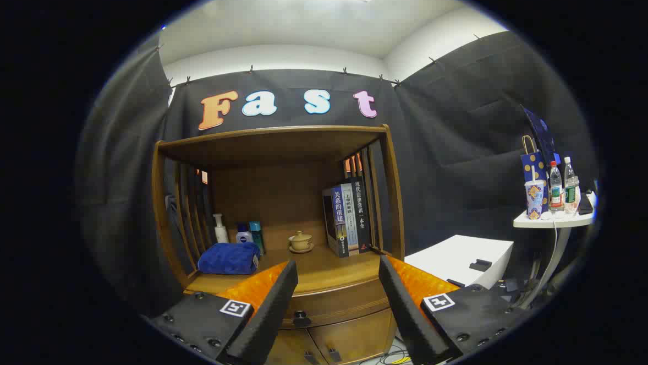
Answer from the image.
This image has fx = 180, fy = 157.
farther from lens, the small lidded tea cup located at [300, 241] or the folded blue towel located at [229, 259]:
The small lidded tea cup
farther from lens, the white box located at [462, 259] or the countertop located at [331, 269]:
The white box
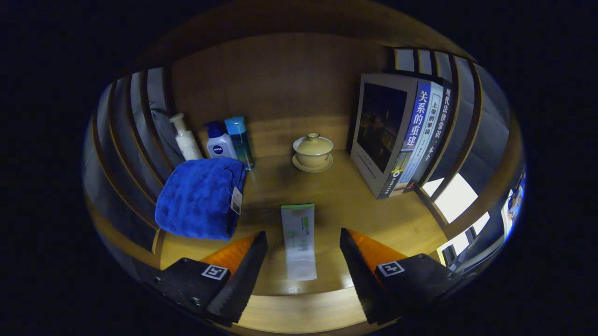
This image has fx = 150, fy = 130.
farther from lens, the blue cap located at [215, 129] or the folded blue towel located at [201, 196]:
The blue cap
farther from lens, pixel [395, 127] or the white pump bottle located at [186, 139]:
The white pump bottle located at [186, 139]
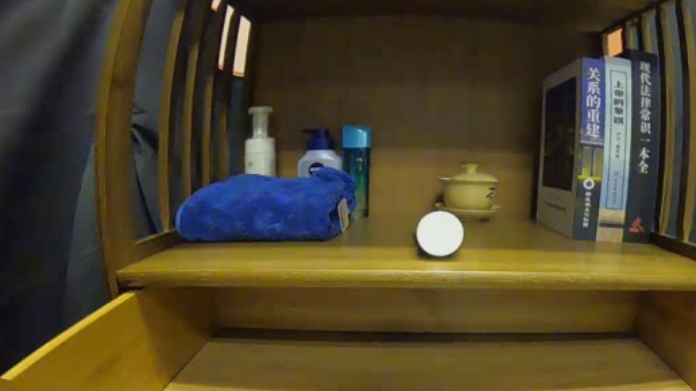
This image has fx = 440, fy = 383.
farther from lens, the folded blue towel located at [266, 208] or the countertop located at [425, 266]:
The folded blue towel
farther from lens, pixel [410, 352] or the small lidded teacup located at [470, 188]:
The small lidded teacup located at [470, 188]
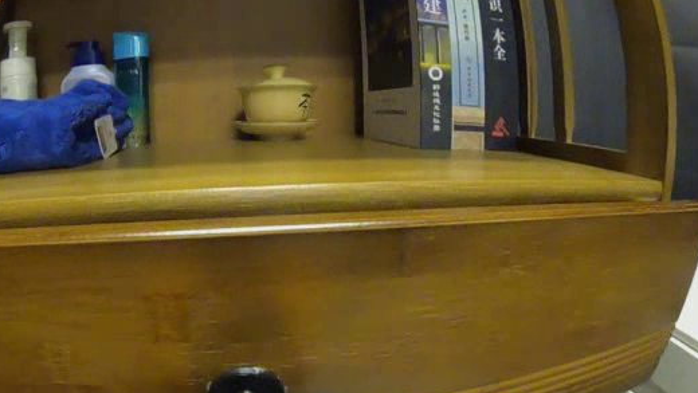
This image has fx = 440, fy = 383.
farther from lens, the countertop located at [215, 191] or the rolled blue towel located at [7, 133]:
The rolled blue towel
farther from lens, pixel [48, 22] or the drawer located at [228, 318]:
Pixel [48, 22]
